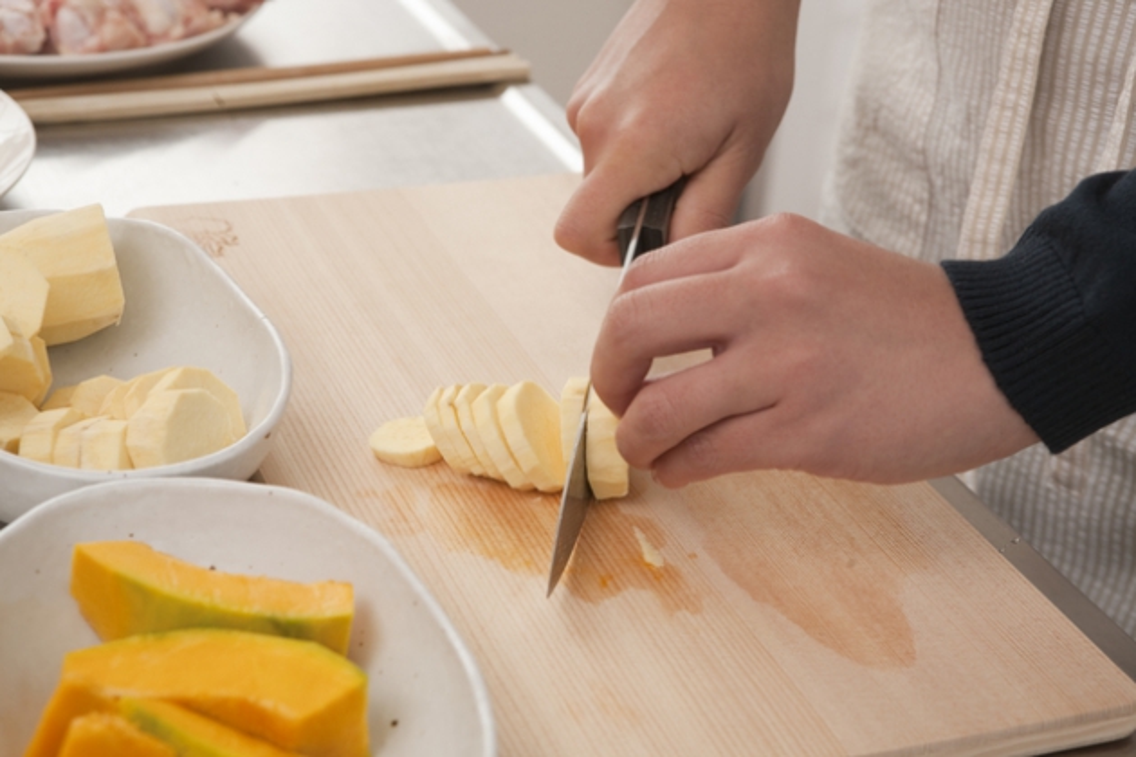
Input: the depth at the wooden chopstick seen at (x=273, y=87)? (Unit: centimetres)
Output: 79.6
